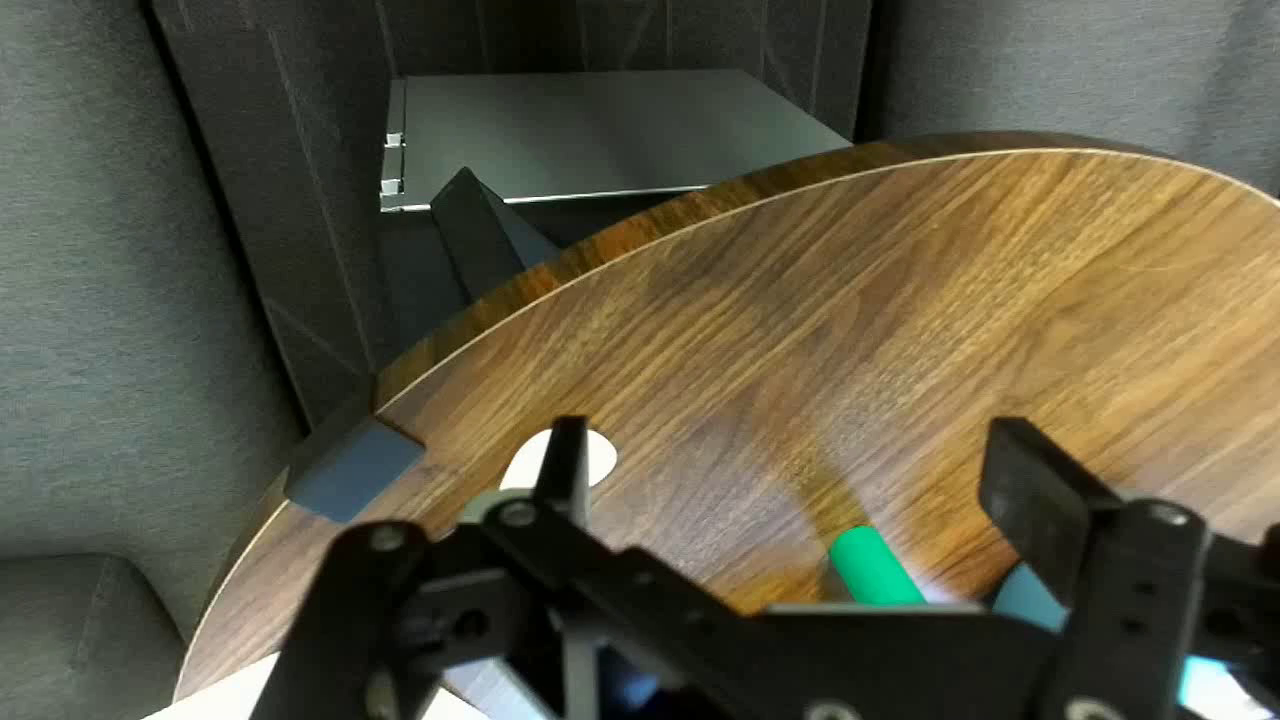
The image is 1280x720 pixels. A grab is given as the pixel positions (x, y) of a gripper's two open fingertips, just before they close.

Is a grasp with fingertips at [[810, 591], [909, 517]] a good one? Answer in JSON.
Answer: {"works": true}

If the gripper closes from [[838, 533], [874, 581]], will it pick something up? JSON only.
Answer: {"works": true}

